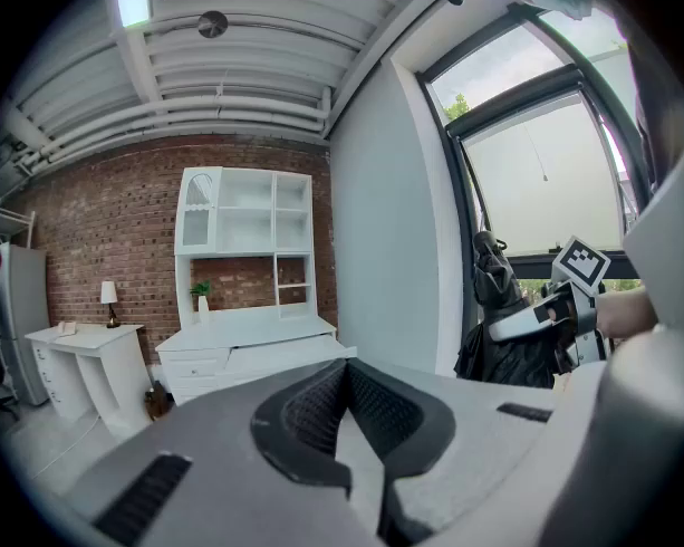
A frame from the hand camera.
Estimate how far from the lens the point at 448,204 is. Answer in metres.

About 0.749 m from the camera.

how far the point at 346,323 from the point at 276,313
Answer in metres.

It's about 0.650 m.

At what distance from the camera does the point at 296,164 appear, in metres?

Roughly 1.585 m.

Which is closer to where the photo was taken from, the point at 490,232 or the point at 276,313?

Pretty sure it's the point at 490,232.

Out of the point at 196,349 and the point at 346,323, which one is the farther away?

The point at 346,323 is farther.

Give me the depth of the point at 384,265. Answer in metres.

That's 1.025 m.

